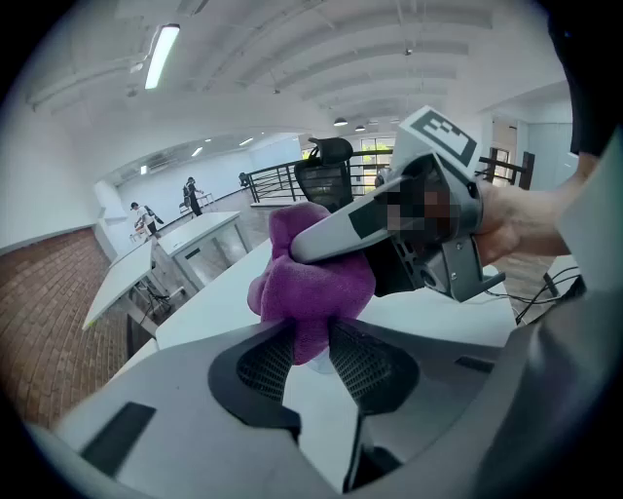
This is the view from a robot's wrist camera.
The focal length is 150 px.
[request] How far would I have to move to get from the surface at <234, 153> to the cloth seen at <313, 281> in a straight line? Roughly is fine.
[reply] About 6.57 metres
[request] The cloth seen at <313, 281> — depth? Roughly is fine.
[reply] About 0.10 metres
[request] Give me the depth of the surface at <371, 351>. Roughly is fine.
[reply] About 0.04 metres
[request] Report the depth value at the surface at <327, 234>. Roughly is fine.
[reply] About 0.11 metres
